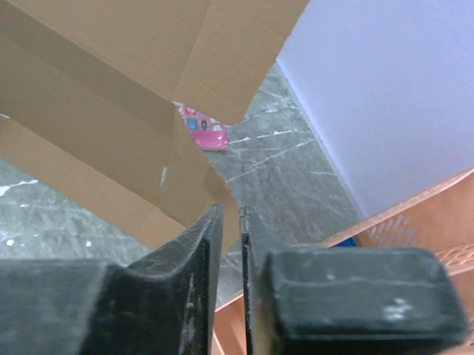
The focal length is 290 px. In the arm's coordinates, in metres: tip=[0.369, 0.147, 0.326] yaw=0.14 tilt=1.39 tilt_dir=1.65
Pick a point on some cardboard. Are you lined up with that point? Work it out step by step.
Cardboard: at (94, 70)
Going straight down, the gripper lands at: (171, 288)
Error right in the picture ≈ -0.109 m
Error up in the picture ≈ 0.145 m
Picture right, in the arm's axes = (cos(yaw), sin(yaw)) = (cos(0.14), sin(0.14)) = (0.990, 0.140)
Picture up, in the arm's axes = (-sin(yaw), cos(yaw)) = (-0.140, 0.990)
Move = error right · picture right + error up · picture up = -0.109 · (0.990, 0.140) + 0.145 · (-0.140, 0.990) = (-0.128, 0.128) m
New position = tip + move = (0.369, 0.147) + (-0.128, 0.128) = (0.241, 0.275) m
Length of the move = √((-0.128)² + 0.128²) = 0.181 m
Lined up (within 0.02 m)? 0.181 ≥ 0.02, so no
